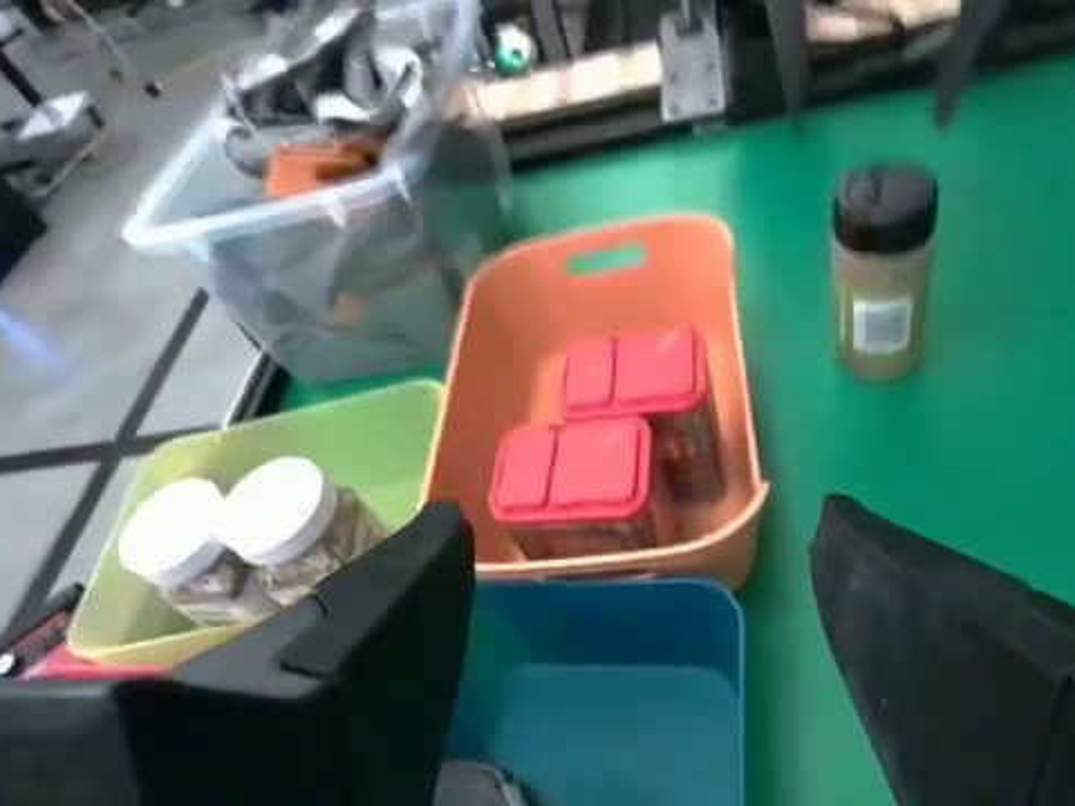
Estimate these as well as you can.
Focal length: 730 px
Prompt: Would someone be mistaken to describe the orange tray at (545, 303) as bigger than the round jar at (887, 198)?
Response: No.

Prompt: Would a gripper starting at the right edge of the image have less or more risk of hitting the round jar than one at the left edge?
Response: More.

